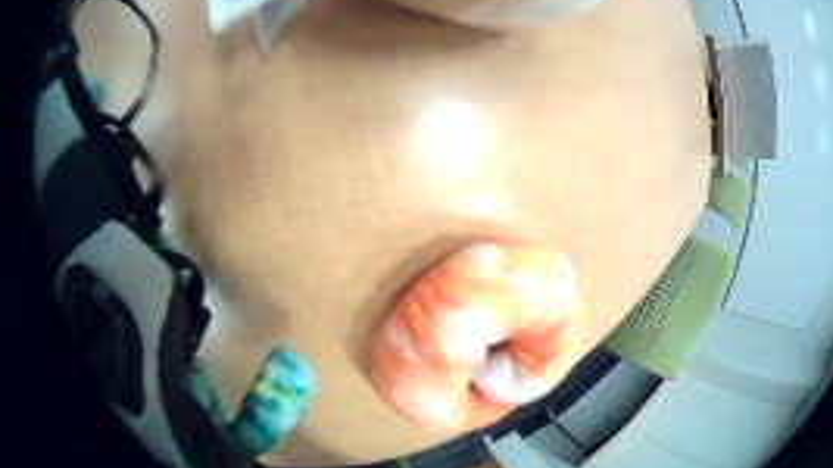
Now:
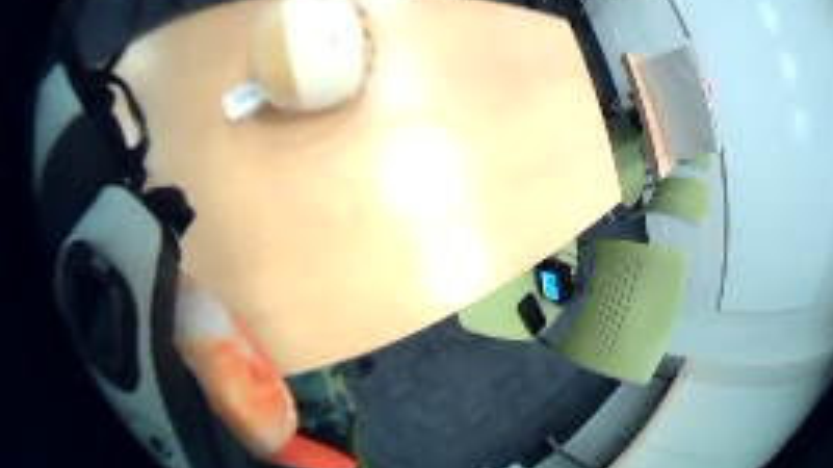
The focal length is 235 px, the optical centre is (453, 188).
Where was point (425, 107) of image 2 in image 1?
[620, 65]
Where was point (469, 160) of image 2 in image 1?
[653, 162]
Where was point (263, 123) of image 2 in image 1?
[278, 52]
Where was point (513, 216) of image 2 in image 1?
[666, 236]
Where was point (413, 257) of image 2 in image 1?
[581, 321]
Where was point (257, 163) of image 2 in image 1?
[264, 183]
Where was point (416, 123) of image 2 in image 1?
[613, 92]
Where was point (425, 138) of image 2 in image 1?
[622, 122]
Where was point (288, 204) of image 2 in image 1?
[376, 289]
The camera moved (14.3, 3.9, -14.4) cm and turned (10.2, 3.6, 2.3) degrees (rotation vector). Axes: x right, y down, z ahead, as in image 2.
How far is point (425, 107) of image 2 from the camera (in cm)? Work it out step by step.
Same point in image 1: (620, 65)
Lens distortion: too large to triangulate
Depth by eye ≈ 29.8 cm
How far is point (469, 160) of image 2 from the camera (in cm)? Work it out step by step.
Same point in image 1: (653, 162)
Lens distortion: too large to triangulate
Depth by eye ≈ 32.3 cm
